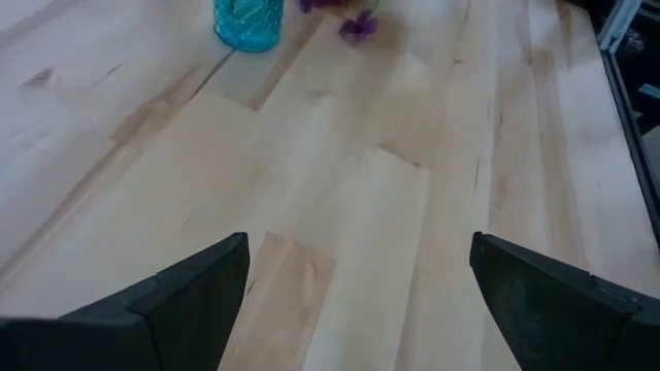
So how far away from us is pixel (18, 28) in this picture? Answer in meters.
0.225 meters
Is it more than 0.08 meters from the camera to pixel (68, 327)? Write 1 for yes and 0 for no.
0
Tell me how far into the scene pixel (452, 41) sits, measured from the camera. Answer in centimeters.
34.8 centimeters
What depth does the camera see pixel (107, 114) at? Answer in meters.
0.205 meters
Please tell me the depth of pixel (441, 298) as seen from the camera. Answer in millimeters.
191 millimeters
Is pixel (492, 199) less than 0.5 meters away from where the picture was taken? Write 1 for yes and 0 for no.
1
